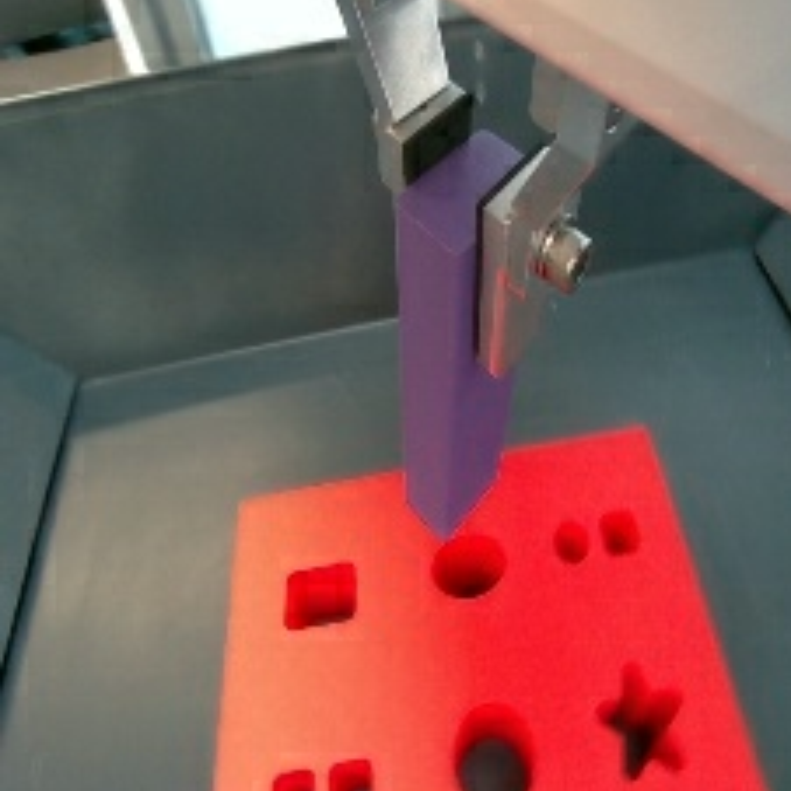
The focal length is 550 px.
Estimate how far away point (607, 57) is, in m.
0.071
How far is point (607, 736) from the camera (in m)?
0.234
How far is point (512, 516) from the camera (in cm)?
28.5
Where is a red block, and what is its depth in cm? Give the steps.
Location: (544, 684)
Endpoints: (229, 647), (719, 647)
Apparent size = 719 − 229 = 490 px
Physical size ≈ 23.0 cm
Depth = focal length × physical size / apparent size = 550 × 23.0 / 490 = 25.8 cm
